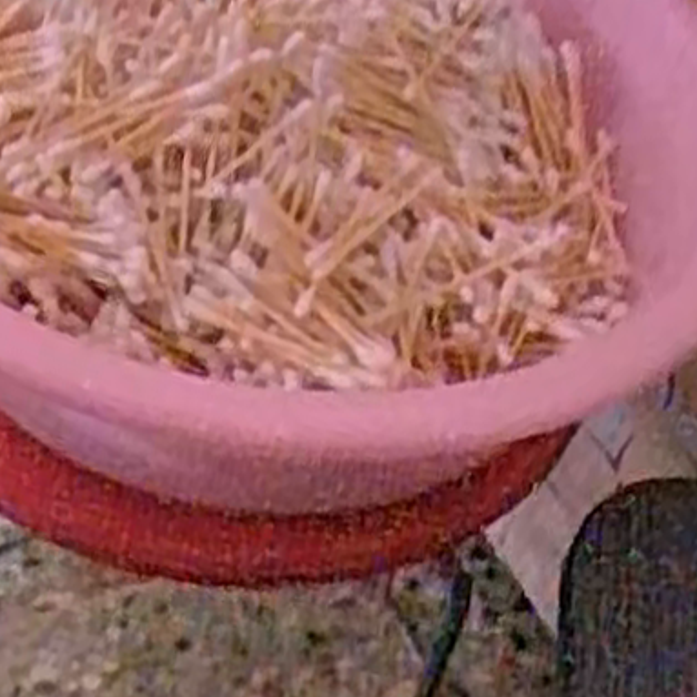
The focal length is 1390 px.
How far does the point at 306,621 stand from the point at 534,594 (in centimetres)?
15.5

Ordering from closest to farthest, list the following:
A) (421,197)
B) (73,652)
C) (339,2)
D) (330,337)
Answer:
(330,337) < (421,197) < (339,2) < (73,652)

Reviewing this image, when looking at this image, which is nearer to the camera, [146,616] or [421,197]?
[421,197]

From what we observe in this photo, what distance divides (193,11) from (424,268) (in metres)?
0.125

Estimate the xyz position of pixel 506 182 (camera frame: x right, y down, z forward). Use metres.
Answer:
(0.059, -0.062, 0.527)

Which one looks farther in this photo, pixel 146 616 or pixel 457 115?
pixel 146 616

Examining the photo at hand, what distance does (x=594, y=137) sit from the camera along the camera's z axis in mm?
546

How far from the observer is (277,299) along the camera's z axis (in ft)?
1.478

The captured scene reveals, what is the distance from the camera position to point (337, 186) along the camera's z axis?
490 millimetres

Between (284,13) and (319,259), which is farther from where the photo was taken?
(284,13)

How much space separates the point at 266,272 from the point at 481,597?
0.565 m

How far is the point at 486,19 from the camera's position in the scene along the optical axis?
540 mm

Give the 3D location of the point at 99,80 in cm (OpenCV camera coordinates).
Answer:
(-8.7, -9.3, 47.9)

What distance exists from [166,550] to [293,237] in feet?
0.406

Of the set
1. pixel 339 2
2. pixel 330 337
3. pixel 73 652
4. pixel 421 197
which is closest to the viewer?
pixel 330 337

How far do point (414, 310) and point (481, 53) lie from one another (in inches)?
4.71

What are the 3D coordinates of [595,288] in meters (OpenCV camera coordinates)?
(0.086, -0.021, 0.495)

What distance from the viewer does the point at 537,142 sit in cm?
54.1

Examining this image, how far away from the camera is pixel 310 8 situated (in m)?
0.516

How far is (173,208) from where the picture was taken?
1.525 ft

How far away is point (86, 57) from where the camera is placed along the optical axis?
1.552ft

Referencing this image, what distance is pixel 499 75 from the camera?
530 mm

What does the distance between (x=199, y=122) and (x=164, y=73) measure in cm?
3.1
